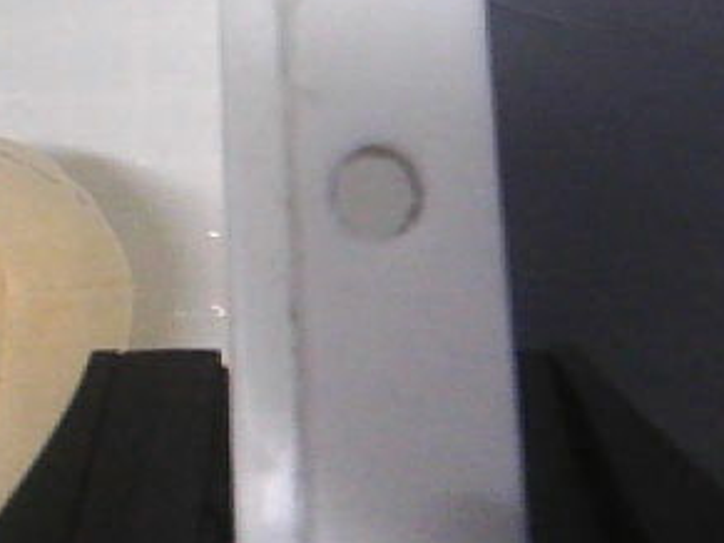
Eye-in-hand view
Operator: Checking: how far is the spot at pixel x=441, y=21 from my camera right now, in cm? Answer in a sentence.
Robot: Relative to the camera, the spot at pixel x=441, y=21 sits at a depth of 8.5 cm.
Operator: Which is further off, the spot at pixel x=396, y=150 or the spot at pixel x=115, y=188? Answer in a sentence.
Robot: Between the spot at pixel x=396, y=150 and the spot at pixel x=115, y=188, the greater distance from the camera belongs to the spot at pixel x=115, y=188.
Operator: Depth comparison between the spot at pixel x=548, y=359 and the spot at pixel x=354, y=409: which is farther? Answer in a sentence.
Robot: Of the spot at pixel x=548, y=359 and the spot at pixel x=354, y=409, the one farther from the camera is the spot at pixel x=548, y=359.
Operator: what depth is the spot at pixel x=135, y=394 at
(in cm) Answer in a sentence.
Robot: The spot at pixel x=135, y=394 appears at a camera distance of 10.3 cm.
